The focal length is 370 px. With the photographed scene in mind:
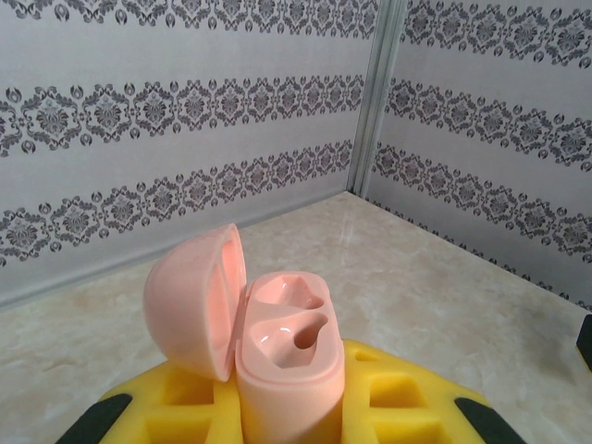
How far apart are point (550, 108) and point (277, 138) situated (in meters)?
0.43

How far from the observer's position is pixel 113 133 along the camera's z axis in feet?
1.50

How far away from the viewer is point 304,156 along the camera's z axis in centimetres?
71.5

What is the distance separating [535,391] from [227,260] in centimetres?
45.2

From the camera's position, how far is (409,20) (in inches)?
26.21

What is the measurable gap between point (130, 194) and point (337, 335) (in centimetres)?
49.7

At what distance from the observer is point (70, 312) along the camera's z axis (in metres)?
0.43

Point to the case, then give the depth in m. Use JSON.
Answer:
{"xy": [287, 370], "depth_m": 0.062}

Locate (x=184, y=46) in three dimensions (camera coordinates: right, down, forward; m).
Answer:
(-0.137, -0.232, 0.470)

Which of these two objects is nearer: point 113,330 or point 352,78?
point 113,330

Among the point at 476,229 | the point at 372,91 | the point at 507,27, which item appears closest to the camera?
the point at 507,27

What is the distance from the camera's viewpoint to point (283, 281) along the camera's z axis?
0.316 feet

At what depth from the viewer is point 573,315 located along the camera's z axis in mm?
508

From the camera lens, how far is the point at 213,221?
627 millimetres

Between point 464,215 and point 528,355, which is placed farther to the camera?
point 464,215

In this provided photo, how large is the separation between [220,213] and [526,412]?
0.50m

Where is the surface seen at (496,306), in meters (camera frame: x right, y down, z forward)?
(0.293, 0.116, 0.511)

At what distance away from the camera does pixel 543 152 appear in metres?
0.57
